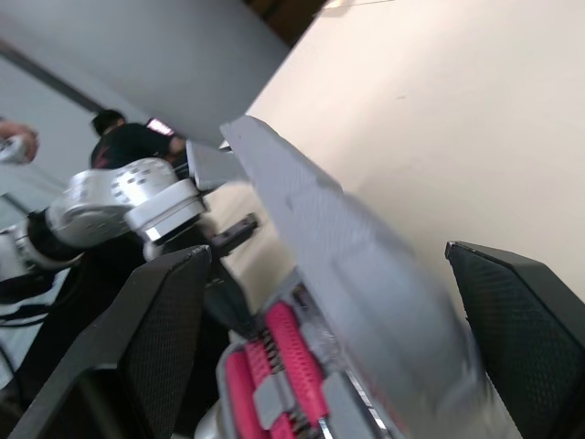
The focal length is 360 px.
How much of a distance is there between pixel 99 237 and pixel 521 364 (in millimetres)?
370

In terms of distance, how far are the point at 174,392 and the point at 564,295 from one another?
7.7 cm

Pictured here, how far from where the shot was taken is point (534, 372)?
0.214ft

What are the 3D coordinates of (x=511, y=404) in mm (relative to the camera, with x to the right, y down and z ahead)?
(44, 38, 73)

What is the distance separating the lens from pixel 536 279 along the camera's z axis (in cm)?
6.8

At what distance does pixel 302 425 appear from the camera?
20.1 cm

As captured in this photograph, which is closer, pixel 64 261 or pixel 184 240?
pixel 184 240

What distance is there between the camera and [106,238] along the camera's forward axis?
1.189 ft

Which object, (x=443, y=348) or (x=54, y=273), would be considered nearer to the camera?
(x=443, y=348)

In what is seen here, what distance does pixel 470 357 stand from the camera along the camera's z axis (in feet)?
0.263

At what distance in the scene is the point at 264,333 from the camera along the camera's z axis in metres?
0.268

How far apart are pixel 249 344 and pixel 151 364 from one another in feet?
0.746

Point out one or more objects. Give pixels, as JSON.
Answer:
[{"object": "lid", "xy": [348, 247]}]

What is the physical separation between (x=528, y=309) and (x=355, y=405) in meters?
0.137

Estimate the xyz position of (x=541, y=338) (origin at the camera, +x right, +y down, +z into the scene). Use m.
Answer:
(0.043, 0.021, 0.063)

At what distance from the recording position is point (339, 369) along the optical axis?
0.205 metres

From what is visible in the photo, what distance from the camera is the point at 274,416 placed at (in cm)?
21.7

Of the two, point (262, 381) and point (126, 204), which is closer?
point (262, 381)
